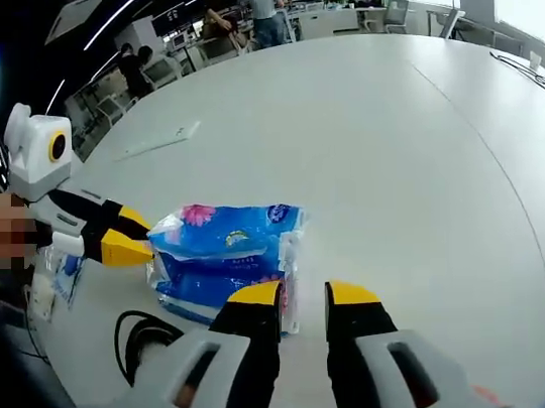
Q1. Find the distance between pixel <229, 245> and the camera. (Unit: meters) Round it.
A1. 0.15 m

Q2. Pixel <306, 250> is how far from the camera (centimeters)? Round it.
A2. 17 cm

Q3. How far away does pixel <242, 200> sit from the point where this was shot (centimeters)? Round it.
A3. 22 cm

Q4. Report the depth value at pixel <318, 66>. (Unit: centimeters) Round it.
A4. 40 cm

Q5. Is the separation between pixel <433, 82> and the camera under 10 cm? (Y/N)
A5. N

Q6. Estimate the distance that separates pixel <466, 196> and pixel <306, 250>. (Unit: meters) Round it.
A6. 0.16 m

